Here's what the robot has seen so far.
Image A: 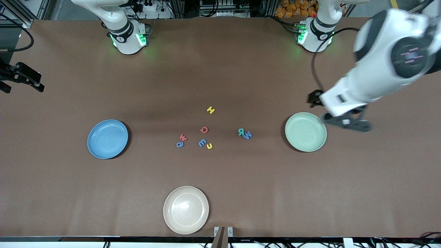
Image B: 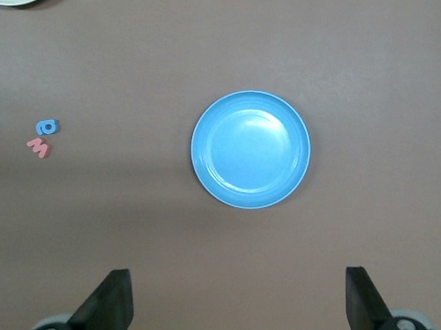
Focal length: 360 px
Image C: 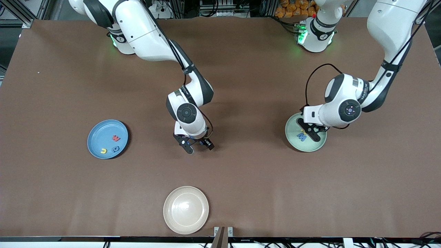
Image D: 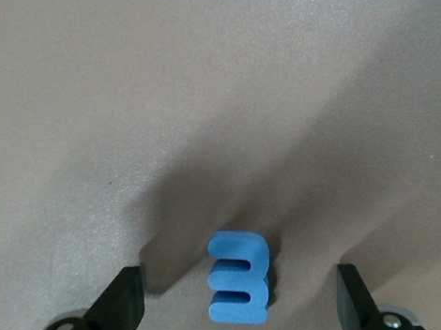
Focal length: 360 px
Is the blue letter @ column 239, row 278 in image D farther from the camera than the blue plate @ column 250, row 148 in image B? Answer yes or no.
no
